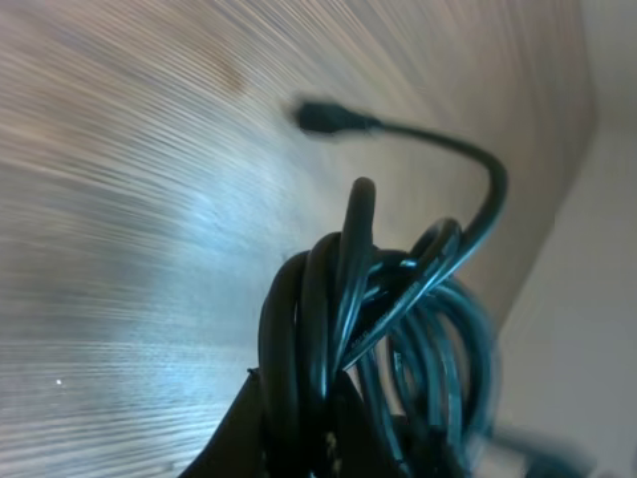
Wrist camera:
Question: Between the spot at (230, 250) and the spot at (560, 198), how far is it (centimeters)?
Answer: 74.0

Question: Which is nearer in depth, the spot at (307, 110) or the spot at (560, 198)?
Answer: spot at (307, 110)

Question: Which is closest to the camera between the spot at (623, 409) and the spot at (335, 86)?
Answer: spot at (335, 86)

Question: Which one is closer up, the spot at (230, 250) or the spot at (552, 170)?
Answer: spot at (230, 250)

